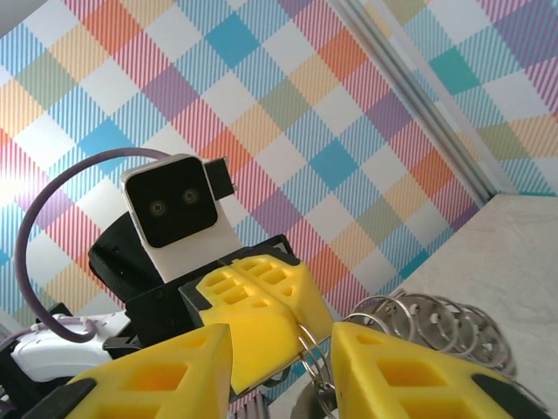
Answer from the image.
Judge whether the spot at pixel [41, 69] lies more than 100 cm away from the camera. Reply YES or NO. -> NO
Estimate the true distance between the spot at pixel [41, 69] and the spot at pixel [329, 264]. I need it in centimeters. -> 73.5 cm
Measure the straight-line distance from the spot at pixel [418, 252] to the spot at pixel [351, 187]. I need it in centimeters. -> 23.6 cm
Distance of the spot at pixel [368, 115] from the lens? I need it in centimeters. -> 78.7 cm
